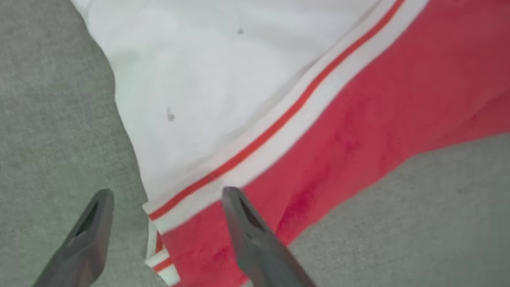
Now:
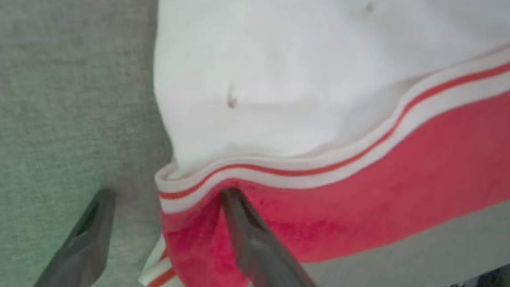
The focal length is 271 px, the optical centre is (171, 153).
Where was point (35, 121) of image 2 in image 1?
[103, 284]
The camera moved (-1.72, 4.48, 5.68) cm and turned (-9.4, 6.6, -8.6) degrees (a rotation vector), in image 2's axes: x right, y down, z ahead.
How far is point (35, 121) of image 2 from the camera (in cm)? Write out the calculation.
In image 1: (103, 284)
Lens distortion: small
Without the rotation = (103, 284) rotated by (9.4, -6.6, 8.6) degrees = (58, 223)
Parallax in y = 223 - 121 = 102 px
Pixels from centre = 223 - 153 = 70 px
Depth = (focal length * move down - pixels from centre * move ahead) / parallax = (271 * 4.48 - 70 * 5.68) / 102 = (1214.08 - 397.6) / 102 = 816.48 / 102 = 8.0 cm
